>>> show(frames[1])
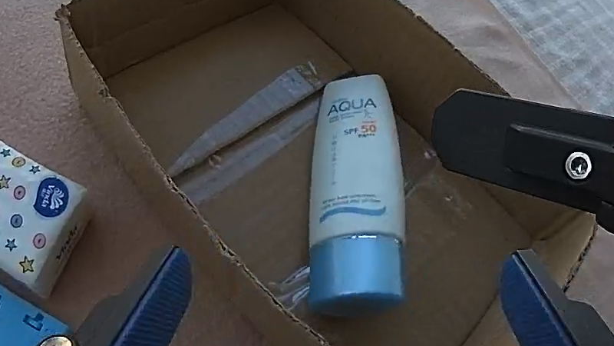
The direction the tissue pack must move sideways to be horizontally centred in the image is right.
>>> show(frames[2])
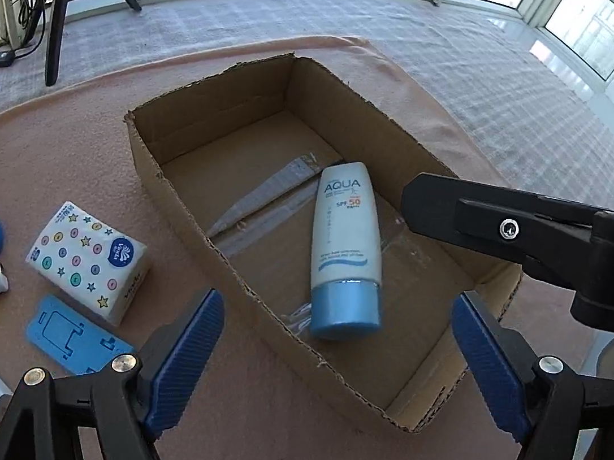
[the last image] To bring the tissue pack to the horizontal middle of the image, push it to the right.
